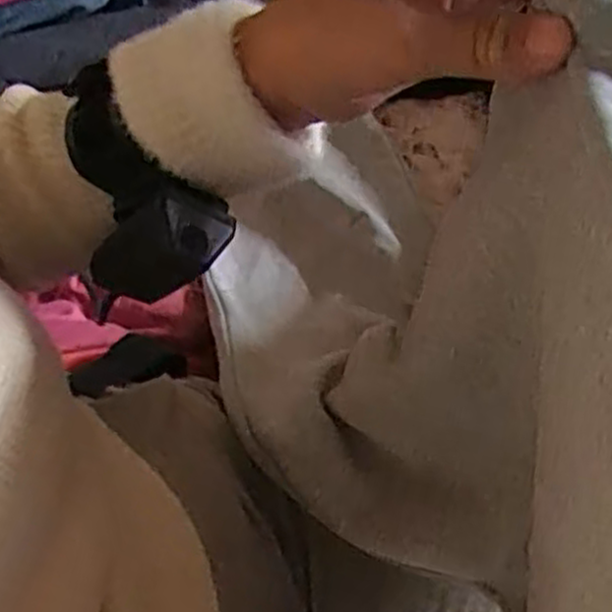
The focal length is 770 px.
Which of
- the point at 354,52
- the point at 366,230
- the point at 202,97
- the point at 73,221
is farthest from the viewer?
the point at 366,230

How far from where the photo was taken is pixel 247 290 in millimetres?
546

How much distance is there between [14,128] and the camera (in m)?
0.34

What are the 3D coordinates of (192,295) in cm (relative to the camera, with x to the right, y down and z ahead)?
(-7.5, -0.7, 53.9)

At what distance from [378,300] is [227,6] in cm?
28.0

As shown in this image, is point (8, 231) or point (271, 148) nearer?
point (271, 148)

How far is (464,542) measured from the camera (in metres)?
0.35

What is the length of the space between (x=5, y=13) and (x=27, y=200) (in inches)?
16.75

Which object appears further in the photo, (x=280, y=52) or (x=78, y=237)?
(x=78, y=237)

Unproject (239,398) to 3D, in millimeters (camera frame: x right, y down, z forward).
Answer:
(-35, 52, 439)

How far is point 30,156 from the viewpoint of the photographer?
1.105 ft

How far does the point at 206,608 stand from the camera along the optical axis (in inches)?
12.26

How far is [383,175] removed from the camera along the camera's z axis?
1.949ft

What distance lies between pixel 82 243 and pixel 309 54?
13.8 cm

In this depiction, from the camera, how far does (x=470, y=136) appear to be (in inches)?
24.38

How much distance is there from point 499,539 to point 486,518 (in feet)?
0.04

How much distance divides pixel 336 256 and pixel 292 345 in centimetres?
9.6

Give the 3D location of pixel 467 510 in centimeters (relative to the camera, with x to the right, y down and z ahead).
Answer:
(7.6, 9.5, 35.4)

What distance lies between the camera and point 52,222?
1.120 ft

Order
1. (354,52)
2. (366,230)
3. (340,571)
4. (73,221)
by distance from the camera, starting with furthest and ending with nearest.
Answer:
(366,230) → (340,571) → (73,221) → (354,52)

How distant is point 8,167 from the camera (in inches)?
13.39

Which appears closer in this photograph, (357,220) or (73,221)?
(73,221)

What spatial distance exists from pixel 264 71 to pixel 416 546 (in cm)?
22.9
